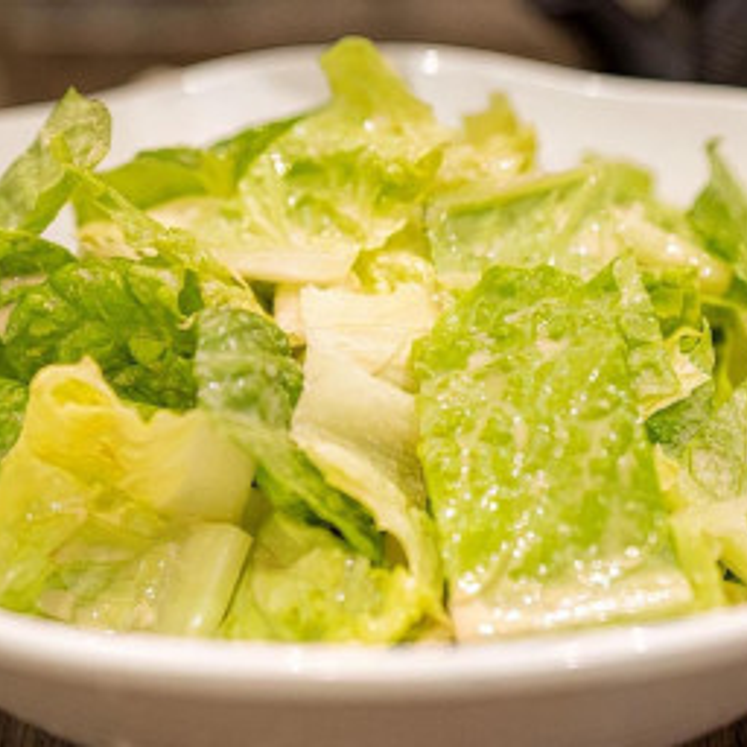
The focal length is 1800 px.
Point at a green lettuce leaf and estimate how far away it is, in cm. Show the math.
Location: (550, 456)
Endpoints: (523, 269), (570, 625)
Apparent span = sqrt((570 - 523)**2 + (625 - 269)**2) = 359 px
Real span ~ 5.2 cm
Distance from the camera = focal length * real span / apparent span = 1800 * 5.2 / 359 = 26.1 cm
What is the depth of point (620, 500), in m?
0.256
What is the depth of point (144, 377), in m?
0.289
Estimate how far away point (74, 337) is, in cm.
29.0
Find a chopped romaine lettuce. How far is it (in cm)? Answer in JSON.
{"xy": [372, 389], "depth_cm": 27.6}
